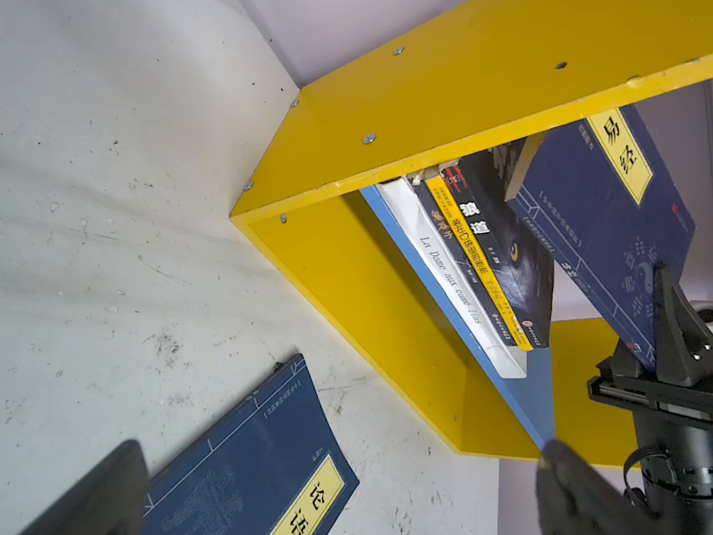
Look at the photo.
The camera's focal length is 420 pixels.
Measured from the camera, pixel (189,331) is 12.7 inches away.
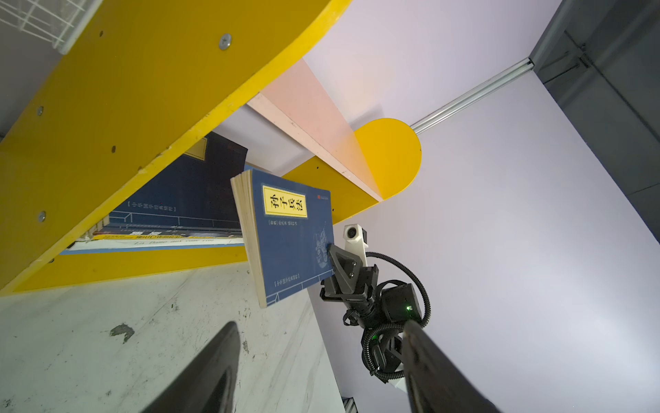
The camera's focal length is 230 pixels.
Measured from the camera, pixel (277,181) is 11.2 inches away.
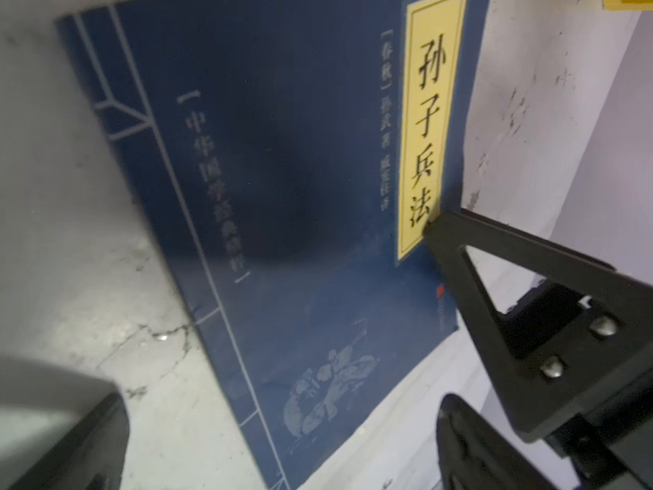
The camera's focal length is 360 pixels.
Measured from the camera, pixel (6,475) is 3.1 inches away.
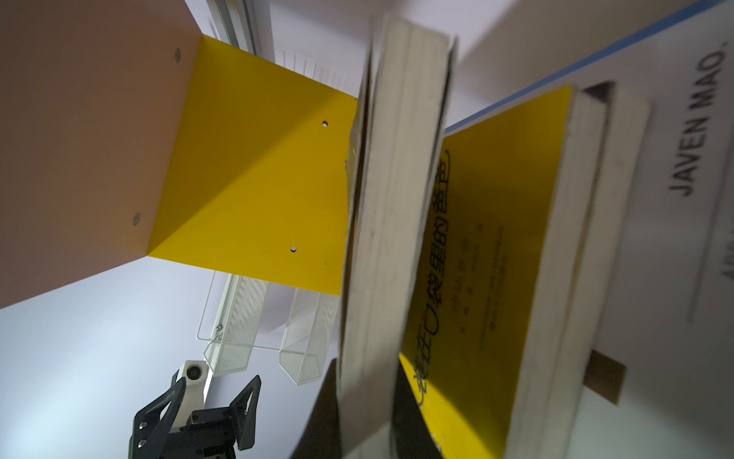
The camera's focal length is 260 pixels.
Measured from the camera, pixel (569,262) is 3.4 inches away.
